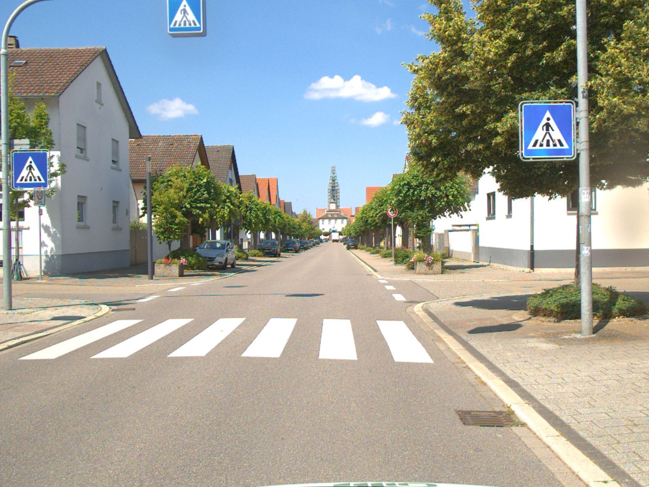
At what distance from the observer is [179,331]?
11.1m

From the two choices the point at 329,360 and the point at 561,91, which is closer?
the point at 329,360

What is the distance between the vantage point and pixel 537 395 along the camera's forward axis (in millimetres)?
6460

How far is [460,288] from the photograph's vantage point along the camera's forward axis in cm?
1941

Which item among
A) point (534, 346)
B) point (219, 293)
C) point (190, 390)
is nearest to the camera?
point (190, 390)

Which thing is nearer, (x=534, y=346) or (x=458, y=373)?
(x=458, y=373)

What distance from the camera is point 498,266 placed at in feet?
100.0

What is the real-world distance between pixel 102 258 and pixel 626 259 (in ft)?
74.0

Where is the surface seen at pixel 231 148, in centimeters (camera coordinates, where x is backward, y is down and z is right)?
(-6552, -903, -924)

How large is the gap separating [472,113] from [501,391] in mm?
5679

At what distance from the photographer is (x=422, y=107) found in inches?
497

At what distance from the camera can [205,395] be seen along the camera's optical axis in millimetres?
6534

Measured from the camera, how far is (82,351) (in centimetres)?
944

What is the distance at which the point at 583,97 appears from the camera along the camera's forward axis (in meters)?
11.4

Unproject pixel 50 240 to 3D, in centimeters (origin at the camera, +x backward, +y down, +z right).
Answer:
(-2588, -12, -1061)

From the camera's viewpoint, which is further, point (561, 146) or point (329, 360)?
point (561, 146)

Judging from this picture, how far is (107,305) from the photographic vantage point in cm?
1580

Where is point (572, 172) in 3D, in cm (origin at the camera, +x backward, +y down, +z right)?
(-1159, -121, 446)

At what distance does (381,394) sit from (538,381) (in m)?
1.78

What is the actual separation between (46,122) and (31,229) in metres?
4.54

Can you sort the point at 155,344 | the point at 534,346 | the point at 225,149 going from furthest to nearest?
the point at 225,149 > the point at 155,344 > the point at 534,346

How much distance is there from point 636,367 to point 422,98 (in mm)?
6853

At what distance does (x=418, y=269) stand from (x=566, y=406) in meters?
21.6
